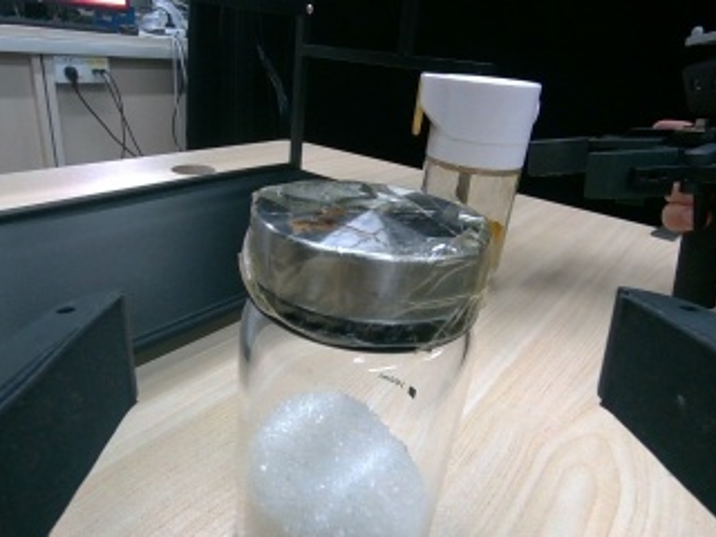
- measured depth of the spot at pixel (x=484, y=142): 28.8 centimeters
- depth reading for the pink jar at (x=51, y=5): not in the image
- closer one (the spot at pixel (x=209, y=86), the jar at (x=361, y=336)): the jar at (x=361, y=336)
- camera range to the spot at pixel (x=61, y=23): 162.2 centimeters
